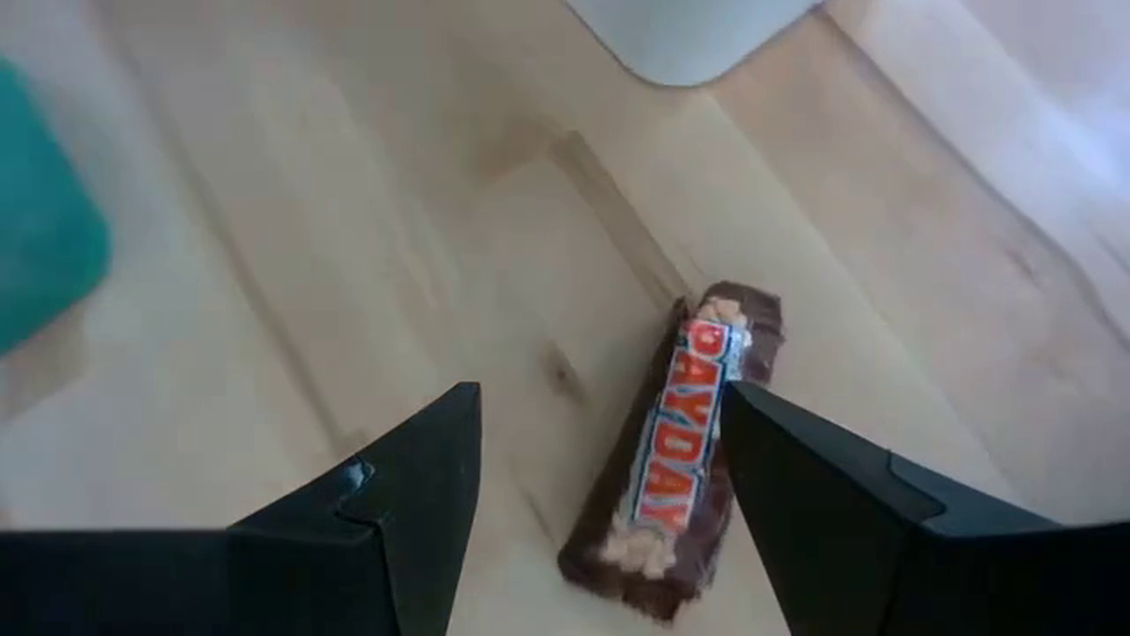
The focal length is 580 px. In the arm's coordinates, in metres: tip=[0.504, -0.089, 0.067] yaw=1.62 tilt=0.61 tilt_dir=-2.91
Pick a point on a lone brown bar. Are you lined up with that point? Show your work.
Lone brown bar: pixel (680, 449)
Going straight down, the gripper lands at: (623, 425)
Offset right in the image ~ 0.015 m
Offset up in the image ~ -0.007 m
Image right, in the arm's axes = (cos(yaw), sin(yaw)) = (cos(1.62), sin(1.62)) = (-0.049, 0.999)
Image up, in the arm's axes = (-sin(yaw), cos(yaw)) = (-0.999, -0.049)
Move = offset right * image right + offset up * image up = 0.015 * (-0.049, 0.999) + (-0.007) * (-0.999, -0.049) = (0.006, 0.015) m
Goal = tip + move = (0.504, -0.089) + (0.006, 0.015) = (0.510, -0.074) m
Distance to move = sqrt(0.006**2 + 0.015**2) = 0.016 m
Lined up (within 0.02 m)? 0.016 < 0.02, so yes
